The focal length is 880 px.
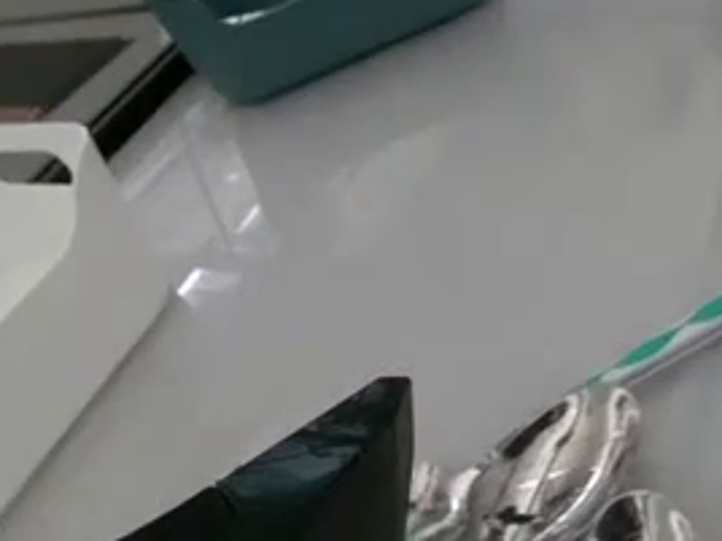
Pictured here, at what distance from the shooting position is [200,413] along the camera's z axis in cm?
35.0

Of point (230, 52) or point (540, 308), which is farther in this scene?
point (230, 52)

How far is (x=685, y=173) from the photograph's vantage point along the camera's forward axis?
33.8 centimetres

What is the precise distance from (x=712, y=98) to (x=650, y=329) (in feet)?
0.449

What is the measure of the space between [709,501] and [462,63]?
305 millimetres

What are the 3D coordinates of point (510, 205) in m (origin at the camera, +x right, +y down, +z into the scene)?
(0.065, -0.028, 0.368)

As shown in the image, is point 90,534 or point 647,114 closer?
point 90,534

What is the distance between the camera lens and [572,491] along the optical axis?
238 mm

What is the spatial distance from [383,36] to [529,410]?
0.295 meters

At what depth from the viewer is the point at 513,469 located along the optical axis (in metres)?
0.251

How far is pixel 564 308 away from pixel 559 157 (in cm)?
9.4

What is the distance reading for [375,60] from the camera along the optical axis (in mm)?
519

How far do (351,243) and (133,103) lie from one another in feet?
0.781

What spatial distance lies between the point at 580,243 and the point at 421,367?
79 millimetres

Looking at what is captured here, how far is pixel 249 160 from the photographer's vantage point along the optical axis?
0.486 meters

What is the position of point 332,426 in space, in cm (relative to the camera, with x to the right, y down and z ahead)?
(-0.2, 1.6, 9.2)

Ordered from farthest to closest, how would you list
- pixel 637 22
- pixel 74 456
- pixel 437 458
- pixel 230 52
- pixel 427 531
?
pixel 230 52
pixel 637 22
pixel 74 456
pixel 437 458
pixel 427 531

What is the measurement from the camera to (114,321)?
1.249 ft

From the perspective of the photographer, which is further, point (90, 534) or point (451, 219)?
point (451, 219)

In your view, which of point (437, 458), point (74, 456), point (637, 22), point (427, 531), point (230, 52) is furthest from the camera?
point (230, 52)

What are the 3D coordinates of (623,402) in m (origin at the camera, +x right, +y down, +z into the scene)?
(0.077, 0.038, 0.245)

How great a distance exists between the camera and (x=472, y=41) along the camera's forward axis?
1.610 ft

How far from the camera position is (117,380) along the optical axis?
0.386 meters
